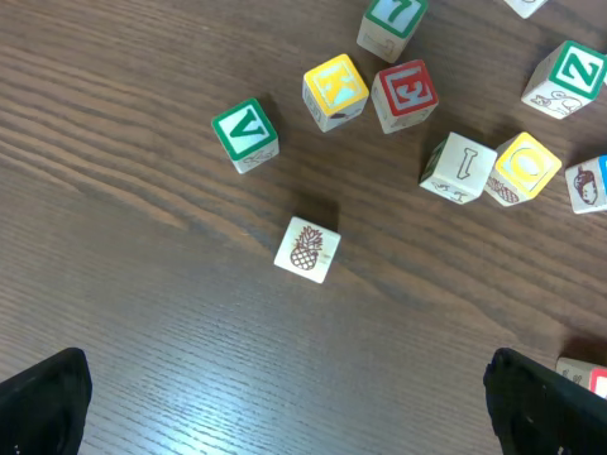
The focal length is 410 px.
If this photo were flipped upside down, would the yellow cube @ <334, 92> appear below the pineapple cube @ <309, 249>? Yes.
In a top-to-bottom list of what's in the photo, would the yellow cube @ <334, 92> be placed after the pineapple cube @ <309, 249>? No.
